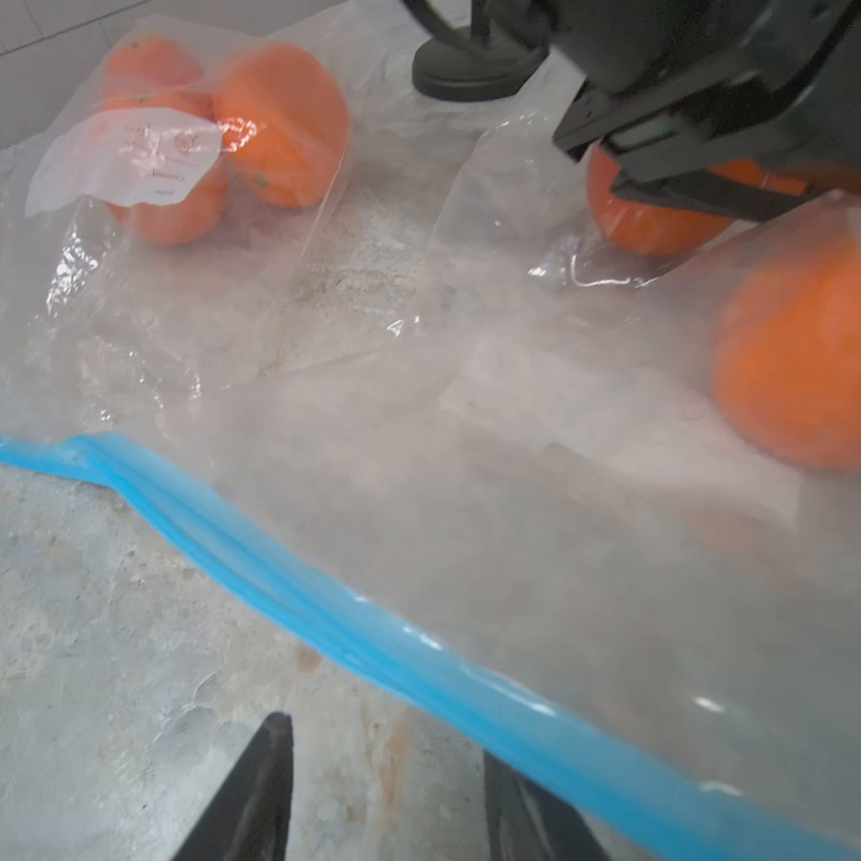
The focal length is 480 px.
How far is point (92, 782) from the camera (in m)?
0.153
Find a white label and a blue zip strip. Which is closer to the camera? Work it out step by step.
White label: pixel (131, 156), depth: about 26.0 cm
Blue zip strip: pixel (179, 506), depth: about 20.0 cm
Comparison: 20.0 < 26.0
Answer: blue zip strip
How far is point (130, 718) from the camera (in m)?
0.162
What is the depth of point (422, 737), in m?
0.149
